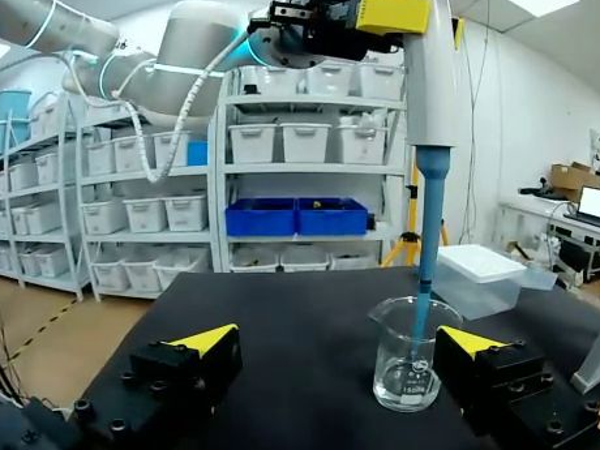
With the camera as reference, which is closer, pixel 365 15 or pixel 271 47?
pixel 365 15

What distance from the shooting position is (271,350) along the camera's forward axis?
0.272 metres

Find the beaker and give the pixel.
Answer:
(411, 354)

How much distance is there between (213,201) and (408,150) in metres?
1.226

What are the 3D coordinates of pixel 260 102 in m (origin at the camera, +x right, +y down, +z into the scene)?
(-0.252, -0.719, 1.503)

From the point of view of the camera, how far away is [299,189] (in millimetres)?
2158

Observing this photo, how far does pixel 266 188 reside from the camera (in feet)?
7.060

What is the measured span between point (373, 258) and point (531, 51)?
306.8 cm

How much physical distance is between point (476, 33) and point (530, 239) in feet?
7.467

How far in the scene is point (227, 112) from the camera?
158.8 centimetres

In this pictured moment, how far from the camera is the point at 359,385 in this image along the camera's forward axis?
21.2 centimetres

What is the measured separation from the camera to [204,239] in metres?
1.685

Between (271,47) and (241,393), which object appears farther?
(271,47)

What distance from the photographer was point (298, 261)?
1.913 metres

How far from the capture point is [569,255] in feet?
3.417

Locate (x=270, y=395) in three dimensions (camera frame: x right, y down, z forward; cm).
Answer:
(-3.0, 14.6, 20.4)

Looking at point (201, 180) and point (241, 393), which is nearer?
point (241, 393)

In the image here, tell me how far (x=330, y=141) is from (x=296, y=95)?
41.0cm
